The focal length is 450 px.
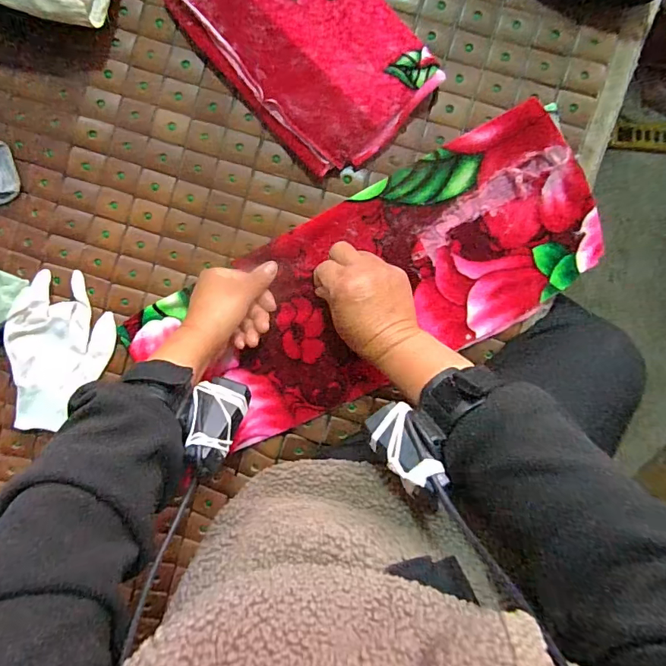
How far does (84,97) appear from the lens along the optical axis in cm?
39.8

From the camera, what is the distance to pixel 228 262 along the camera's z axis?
0.459m

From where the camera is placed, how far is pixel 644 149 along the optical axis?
111.1 centimetres

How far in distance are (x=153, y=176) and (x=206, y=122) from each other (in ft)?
0.258

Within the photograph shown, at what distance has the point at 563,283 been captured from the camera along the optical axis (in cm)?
45.8

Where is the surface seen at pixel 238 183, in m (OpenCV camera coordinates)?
(-0.098, -0.155, 0.432)

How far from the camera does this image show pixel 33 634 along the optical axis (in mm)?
202

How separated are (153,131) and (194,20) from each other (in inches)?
4.44

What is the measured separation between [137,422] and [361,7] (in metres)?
0.400

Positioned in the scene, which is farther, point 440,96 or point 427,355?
point 440,96

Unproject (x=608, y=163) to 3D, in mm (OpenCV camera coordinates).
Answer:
(694, -441, 1169)

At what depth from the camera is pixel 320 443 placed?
484mm

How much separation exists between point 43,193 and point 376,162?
0.346 m

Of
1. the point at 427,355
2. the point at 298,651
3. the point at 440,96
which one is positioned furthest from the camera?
the point at 440,96

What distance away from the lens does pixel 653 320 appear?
1230 mm

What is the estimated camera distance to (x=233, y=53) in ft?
1.255

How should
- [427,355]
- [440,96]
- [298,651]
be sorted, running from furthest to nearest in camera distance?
[440,96]
[427,355]
[298,651]

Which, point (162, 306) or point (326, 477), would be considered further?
point (162, 306)

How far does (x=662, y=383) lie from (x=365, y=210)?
1.176 m

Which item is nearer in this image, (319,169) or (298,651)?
(298,651)

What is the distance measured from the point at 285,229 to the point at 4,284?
0.995ft

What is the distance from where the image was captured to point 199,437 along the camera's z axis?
32.6 cm

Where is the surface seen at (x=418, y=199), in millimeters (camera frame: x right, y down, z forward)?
(81, -133, 432)
